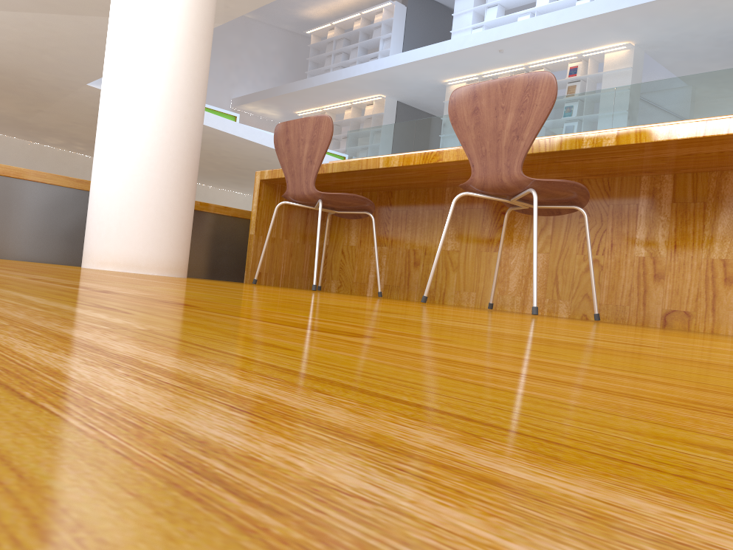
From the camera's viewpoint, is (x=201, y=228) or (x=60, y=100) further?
(x=60, y=100)

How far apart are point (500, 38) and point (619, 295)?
873 centimetres

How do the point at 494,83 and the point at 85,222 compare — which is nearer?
the point at 494,83

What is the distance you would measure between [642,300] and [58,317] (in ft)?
7.97

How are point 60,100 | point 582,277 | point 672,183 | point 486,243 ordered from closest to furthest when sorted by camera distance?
point 672,183
point 582,277
point 486,243
point 60,100

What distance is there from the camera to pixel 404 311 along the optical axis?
866 mm

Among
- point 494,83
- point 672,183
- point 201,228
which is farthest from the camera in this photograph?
point 201,228

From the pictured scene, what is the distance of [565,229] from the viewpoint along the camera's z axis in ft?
8.67

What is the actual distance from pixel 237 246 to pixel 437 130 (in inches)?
318

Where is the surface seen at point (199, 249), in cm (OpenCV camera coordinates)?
(-90, -14, 352)

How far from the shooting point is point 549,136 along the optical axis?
2776mm

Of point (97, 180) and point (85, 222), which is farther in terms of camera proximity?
point (85, 222)

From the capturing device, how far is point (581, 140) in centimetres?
213

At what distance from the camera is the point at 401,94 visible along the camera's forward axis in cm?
1357

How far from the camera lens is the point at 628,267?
2.44 metres

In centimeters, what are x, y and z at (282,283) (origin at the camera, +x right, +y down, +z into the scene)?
(-46, 5, 360)

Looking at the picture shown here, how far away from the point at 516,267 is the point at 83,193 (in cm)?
203

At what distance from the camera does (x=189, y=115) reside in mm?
2720

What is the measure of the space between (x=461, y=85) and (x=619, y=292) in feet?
34.5

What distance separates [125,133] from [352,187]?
119cm

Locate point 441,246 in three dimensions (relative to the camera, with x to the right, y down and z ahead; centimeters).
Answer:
(24, -9, 209)

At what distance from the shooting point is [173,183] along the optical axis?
267 cm

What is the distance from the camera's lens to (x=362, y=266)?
3.49 m
